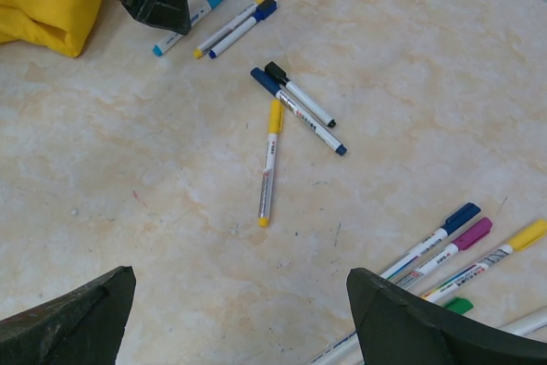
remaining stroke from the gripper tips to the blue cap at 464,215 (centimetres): 14
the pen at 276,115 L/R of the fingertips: right
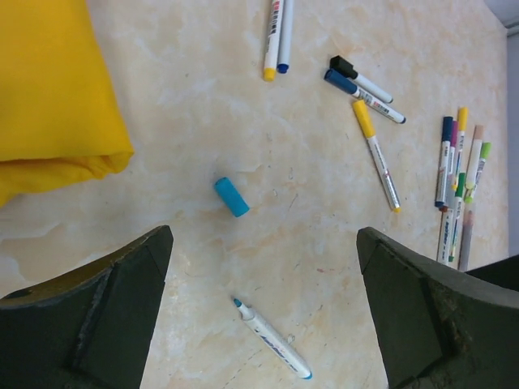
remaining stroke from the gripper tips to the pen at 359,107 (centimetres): 21
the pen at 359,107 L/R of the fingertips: right
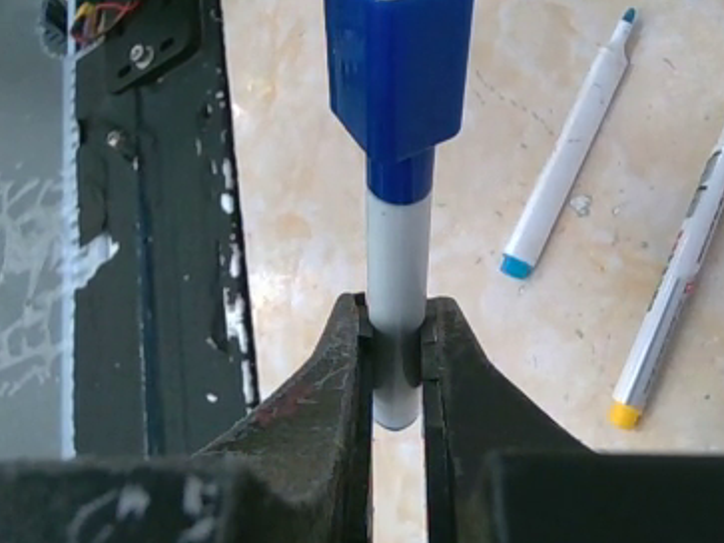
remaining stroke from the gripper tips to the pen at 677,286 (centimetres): 6
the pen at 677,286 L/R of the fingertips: right
